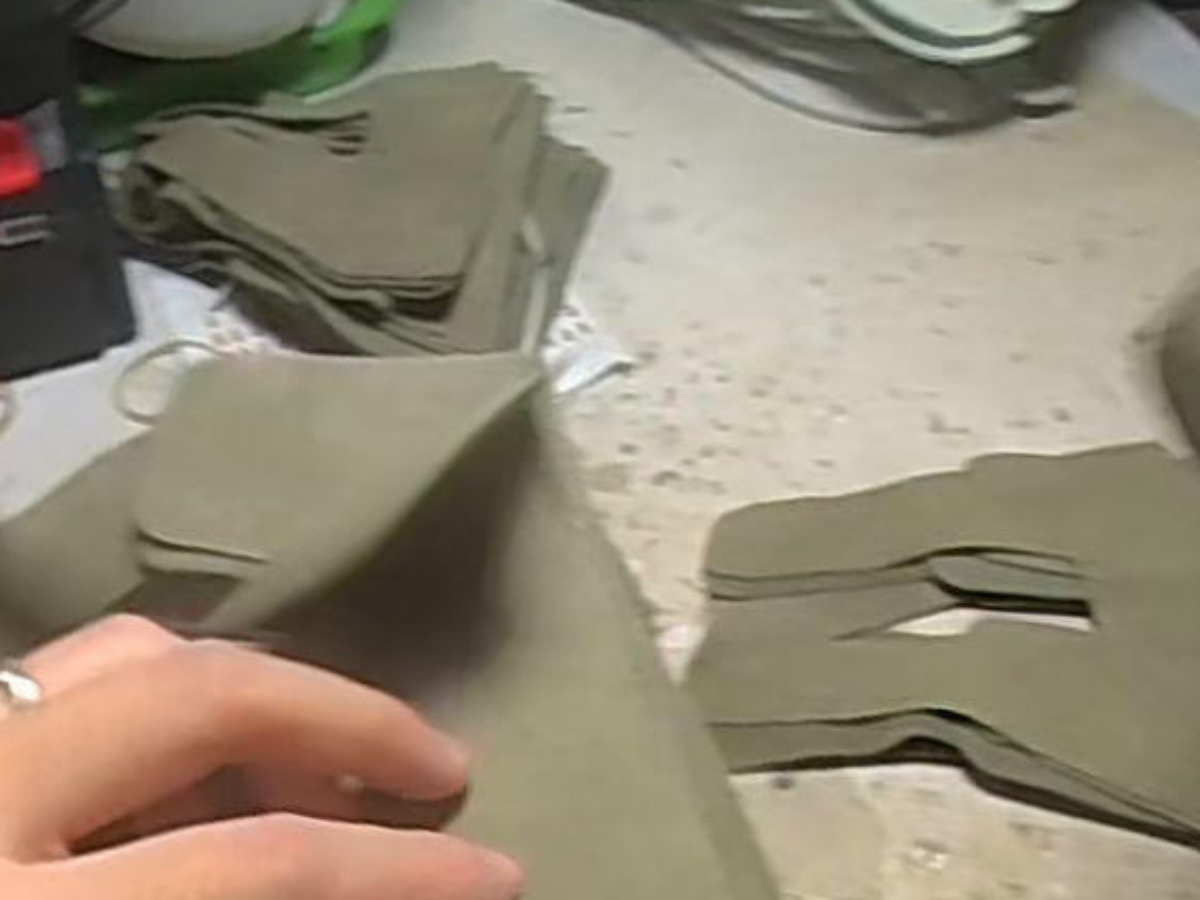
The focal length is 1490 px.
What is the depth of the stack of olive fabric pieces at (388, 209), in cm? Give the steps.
Endpoints: (109, 175), (609, 175)
Actual size: about 19.3 cm
Size in the image = 609 - 109 = 500 px
Distance from the camera = focal length * actual size / size in the image = 1490 * 19.3 / 500 = 57.5 cm
